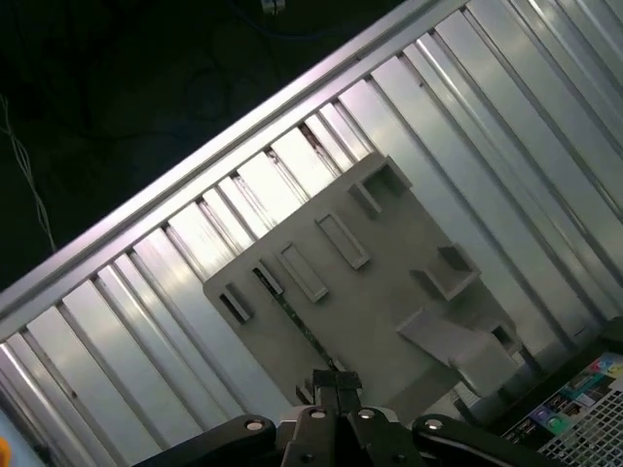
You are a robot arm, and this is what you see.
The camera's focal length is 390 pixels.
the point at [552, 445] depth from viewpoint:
11.8 inches
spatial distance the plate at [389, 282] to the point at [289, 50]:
41.2 inches
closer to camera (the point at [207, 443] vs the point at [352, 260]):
the point at [207, 443]
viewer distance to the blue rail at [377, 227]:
no blue rail in view
